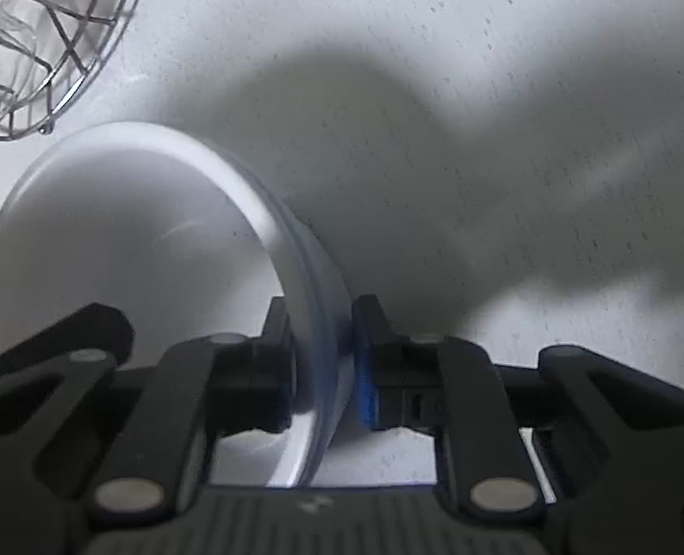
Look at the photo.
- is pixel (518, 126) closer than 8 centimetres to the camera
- no
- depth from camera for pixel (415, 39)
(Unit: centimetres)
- 18.2 centimetres
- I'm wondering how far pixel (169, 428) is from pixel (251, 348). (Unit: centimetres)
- 3.5 centimetres
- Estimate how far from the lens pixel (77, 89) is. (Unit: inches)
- 10.3 inches
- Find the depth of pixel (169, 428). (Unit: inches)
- 2.9 inches
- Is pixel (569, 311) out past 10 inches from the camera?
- no
